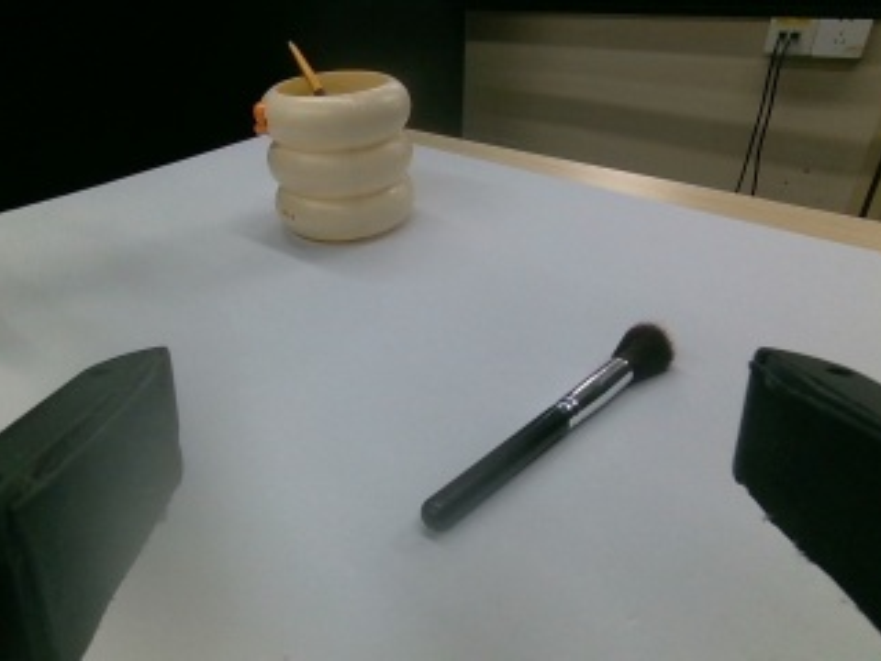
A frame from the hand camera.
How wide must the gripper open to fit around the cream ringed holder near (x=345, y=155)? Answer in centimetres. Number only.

9.7

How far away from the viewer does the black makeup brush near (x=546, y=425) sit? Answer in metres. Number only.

0.241

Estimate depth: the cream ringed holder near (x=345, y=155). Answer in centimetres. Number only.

38.3

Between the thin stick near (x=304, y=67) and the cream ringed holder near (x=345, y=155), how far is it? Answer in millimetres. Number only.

91

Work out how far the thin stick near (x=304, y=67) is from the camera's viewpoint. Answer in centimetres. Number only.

42.3

